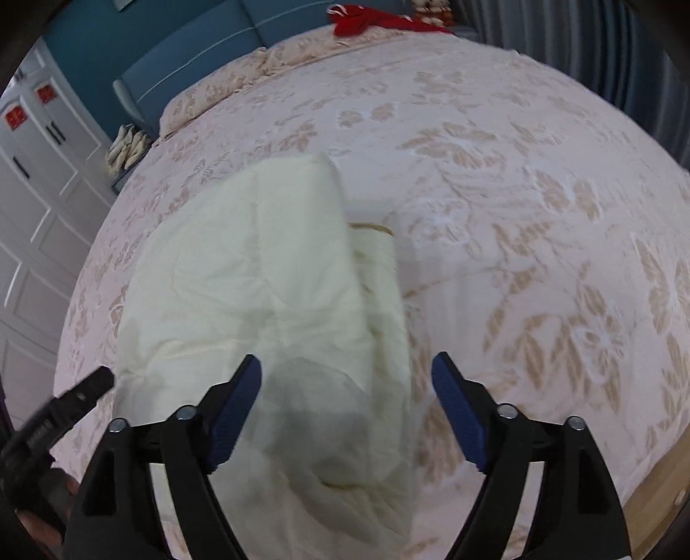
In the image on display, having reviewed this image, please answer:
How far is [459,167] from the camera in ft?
0.921

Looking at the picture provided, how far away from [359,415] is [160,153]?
1331 millimetres

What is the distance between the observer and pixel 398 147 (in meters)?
0.331

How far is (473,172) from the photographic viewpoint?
27.0 centimetres

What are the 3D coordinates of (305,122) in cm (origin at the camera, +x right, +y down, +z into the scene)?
(-8.4, -33.9, 46.3)

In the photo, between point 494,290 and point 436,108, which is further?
point 436,108

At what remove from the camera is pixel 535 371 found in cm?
15.4

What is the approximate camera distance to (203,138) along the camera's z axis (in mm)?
684

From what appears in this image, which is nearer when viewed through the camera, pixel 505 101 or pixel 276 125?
pixel 505 101

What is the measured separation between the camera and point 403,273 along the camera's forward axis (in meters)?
0.231

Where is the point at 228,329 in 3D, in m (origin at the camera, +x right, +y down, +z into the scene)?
(-0.068, 0.023, 0.142)

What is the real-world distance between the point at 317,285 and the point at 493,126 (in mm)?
385

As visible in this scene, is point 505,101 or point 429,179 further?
point 505,101

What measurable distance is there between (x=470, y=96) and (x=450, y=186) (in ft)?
0.992

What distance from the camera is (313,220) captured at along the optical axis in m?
0.151

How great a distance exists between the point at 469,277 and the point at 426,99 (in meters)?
0.404

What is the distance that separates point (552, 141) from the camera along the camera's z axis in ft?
0.864
